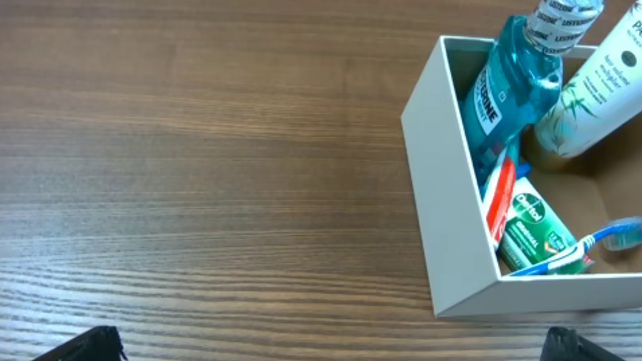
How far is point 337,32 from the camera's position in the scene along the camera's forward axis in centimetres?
45.2

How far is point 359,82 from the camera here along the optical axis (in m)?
0.423

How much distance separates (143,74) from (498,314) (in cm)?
36.4

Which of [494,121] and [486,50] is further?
[486,50]

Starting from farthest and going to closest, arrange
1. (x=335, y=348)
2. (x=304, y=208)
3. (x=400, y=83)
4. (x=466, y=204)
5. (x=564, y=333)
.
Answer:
(x=400, y=83), (x=304, y=208), (x=335, y=348), (x=466, y=204), (x=564, y=333)

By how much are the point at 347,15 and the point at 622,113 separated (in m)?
0.277

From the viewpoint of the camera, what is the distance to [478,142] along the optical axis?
32.8 cm

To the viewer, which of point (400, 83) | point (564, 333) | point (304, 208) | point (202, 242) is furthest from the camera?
point (400, 83)

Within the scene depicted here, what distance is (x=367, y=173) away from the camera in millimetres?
375

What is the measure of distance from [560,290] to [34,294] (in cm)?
34.5

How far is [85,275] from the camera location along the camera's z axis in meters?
0.307

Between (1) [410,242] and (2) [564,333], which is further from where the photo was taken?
(1) [410,242]

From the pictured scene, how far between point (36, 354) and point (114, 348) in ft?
0.800

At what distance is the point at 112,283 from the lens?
30.7cm

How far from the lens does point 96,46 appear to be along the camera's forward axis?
16.02 inches

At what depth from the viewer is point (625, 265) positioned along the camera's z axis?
360mm

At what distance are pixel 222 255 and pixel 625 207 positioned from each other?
34.0 centimetres

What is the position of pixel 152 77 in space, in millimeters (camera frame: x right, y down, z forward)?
(-151, -92, 397)

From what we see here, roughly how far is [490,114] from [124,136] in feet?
0.948

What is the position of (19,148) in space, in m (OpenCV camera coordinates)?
(-0.238, -0.025, 0.349)

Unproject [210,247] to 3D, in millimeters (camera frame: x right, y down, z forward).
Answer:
(-83, 50, 327)

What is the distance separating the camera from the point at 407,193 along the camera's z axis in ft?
1.214

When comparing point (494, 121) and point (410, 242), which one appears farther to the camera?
point (410, 242)
